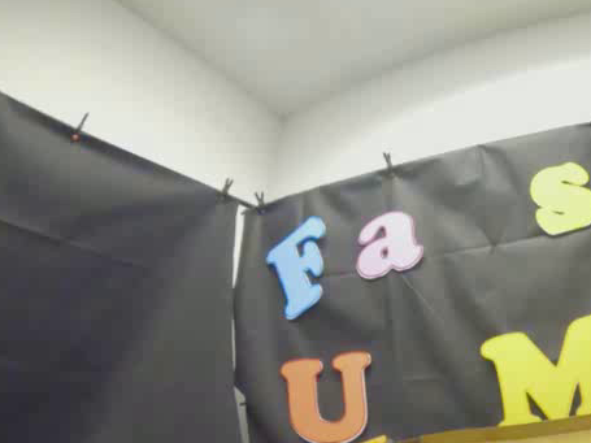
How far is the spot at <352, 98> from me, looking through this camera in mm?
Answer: 2083
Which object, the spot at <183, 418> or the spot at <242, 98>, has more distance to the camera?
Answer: spot at <242, 98>
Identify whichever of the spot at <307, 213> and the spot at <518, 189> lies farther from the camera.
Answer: spot at <307, 213>
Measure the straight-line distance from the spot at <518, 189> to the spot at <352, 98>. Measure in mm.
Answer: 1259
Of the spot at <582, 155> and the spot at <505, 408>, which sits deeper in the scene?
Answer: spot at <582, 155>
